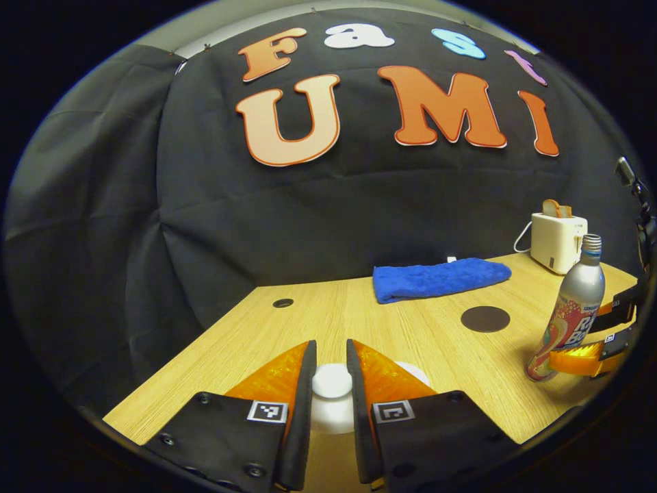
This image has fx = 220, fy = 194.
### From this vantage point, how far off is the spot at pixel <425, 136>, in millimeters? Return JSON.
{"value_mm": 475}

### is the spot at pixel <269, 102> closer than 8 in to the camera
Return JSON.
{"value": false}

